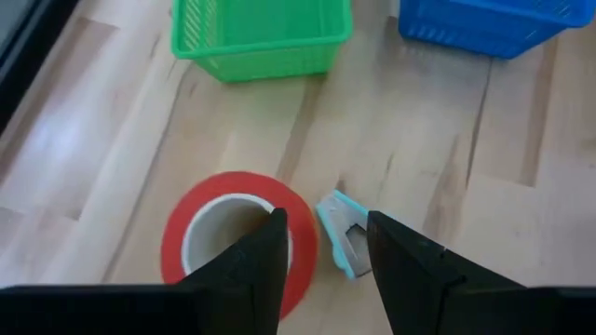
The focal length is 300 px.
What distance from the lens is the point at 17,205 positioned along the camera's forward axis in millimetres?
228

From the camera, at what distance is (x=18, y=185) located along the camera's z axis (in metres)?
0.23

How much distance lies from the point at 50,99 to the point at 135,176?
0.350 ft

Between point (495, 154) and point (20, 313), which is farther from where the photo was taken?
point (495, 154)

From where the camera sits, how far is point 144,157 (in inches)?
9.05

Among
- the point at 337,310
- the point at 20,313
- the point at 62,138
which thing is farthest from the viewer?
the point at 62,138

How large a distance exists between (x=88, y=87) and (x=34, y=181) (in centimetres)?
8.5

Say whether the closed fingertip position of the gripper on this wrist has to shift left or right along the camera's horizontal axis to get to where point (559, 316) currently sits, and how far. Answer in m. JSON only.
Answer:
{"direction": "right", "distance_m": 0.021}

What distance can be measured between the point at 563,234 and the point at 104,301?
0.26 meters

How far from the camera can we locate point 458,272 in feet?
0.21

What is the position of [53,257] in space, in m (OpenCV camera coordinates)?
(-0.180, 0.063, 0.217)

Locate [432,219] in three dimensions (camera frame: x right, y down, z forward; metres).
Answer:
(0.090, 0.033, 0.205)

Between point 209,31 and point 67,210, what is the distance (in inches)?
6.87

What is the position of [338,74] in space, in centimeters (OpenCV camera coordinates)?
(3.0, -7.5, 23.5)

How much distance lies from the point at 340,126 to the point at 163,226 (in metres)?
0.15

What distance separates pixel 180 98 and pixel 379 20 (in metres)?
0.17

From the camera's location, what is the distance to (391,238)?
0.08m

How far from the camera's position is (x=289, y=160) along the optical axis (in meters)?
0.22

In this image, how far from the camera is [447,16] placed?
19.8cm

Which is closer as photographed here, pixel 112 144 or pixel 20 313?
pixel 20 313

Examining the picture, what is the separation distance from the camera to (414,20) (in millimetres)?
211

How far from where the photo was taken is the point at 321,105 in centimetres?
23.0

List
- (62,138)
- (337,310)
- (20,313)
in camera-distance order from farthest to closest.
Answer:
(62,138) > (337,310) > (20,313)

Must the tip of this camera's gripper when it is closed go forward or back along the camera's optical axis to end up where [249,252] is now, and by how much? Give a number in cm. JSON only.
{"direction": "back", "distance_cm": 3.6}

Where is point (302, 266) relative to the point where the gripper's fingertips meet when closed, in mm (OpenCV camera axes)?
(-9, 23, 24)

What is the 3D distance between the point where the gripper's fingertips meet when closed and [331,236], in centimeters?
9.1

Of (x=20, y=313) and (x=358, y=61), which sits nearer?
(x=20, y=313)
